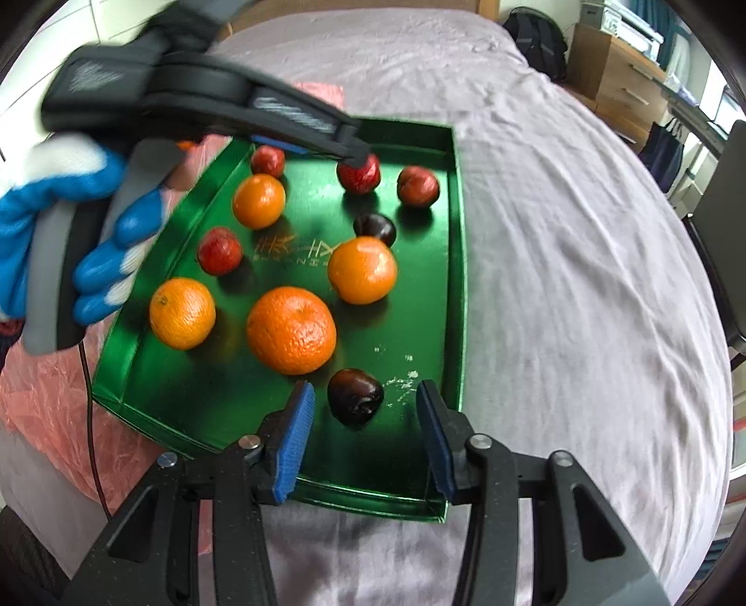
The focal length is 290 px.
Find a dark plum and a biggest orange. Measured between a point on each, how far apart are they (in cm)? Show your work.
Dark plum: at (355, 396), depth ~ 12.4 cm
Biggest orange: at (292, 330), depth ~ 12.6 cm
Offset in the image plane ~ 4.1 cm
Depth offset = 12.6 - 12.4 = 0.2 cm
Straight-line distance = sqrt(offset in the image plane**2 + depth offset**2) = sqrt(4.1**2 + 0.2**2) = 4.1 cm
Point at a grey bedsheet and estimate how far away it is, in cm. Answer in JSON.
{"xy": [583, 261], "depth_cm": 16.5}
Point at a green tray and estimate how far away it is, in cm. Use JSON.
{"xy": [459, 289], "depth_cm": 14.5}
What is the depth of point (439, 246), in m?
0.190
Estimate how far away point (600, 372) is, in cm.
12.9
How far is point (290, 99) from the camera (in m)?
0.078
